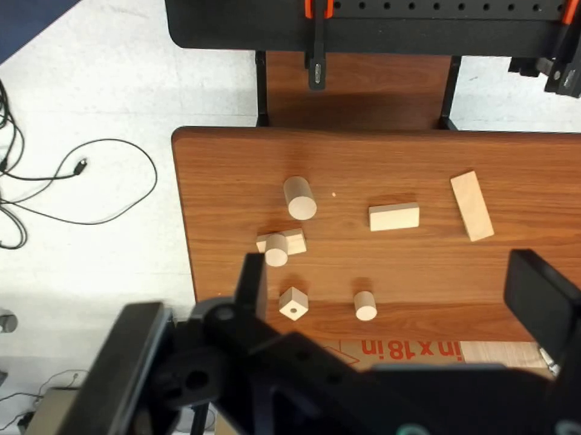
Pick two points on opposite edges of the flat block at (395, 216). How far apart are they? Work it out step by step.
Physical span ≈ 6.1 cm
Endpoints: (369, 219), (419, 214)
Apparent span = √((419 - 369)² + (219 - 214)²) = 50 px
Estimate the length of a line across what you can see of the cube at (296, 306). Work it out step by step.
Physical span ≈ 4.3 cm
Endpoints: (281, 296), (306, 312)
Apparent span = √((306 - 281)² + (312 - 296)²) = 30 px
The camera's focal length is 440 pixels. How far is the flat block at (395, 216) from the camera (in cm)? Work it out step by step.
Depth = focal length × physical span / apparent span = 440 × 6.1 / 50 = 53.7 cm
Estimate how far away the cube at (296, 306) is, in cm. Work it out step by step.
Depth = focal length × physical span / apparent span = 440 × 4.3 / 30 = 63.1 cm
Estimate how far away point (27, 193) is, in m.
1.419
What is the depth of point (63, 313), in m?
1.724
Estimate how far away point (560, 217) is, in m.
0.578
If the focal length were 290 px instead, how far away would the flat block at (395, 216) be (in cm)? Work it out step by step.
Depth = focal length × physical span / apparent span = 290 × 6.1 / 50 = 35.4 cm
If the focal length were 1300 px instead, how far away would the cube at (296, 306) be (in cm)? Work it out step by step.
Depth = focal length × physical span / apparent span = 1300 × 4.3 / 30 = 186.3 cm
